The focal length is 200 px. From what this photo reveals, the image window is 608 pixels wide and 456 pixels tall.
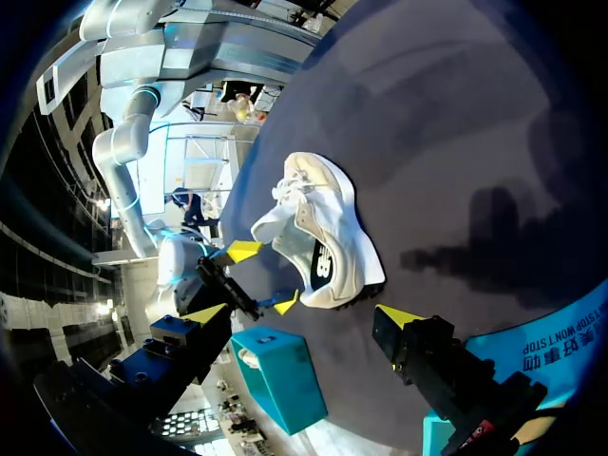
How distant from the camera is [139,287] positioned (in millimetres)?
5397

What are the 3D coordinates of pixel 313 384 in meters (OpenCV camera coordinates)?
(0.033, 0.423, 0.443)

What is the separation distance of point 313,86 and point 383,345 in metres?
0.478

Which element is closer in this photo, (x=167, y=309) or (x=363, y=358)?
(x=167, y=309)

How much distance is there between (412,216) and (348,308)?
206 millimetres

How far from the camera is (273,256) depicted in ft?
1.918

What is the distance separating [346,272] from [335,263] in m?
0.019

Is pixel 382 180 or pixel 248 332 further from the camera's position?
pixel 248 332

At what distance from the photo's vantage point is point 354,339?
0.335 meters

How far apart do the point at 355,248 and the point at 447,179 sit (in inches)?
6.29

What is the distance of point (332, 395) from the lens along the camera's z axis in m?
0.401

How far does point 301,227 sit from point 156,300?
0.336 m

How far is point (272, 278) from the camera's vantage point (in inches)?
23.70

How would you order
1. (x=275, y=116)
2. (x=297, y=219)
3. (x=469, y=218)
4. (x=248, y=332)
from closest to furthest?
(x=469, y=218) < (x=297, y=219) < (x=275, y=116) < (x=248, y=332)

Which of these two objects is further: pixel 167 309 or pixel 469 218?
pixel 167 309

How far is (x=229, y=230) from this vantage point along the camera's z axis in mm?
978

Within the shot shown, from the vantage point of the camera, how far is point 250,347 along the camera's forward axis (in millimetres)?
482

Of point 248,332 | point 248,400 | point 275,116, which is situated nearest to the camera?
point 275,116

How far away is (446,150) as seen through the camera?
0.183m

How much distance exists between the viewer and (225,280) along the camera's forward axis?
0.891ft

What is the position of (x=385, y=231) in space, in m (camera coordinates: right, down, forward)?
(0.121, -0.002, 0.275)

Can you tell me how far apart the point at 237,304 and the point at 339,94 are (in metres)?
0.408

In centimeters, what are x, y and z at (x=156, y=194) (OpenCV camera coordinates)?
(-152.2, -40.1, 166.7)
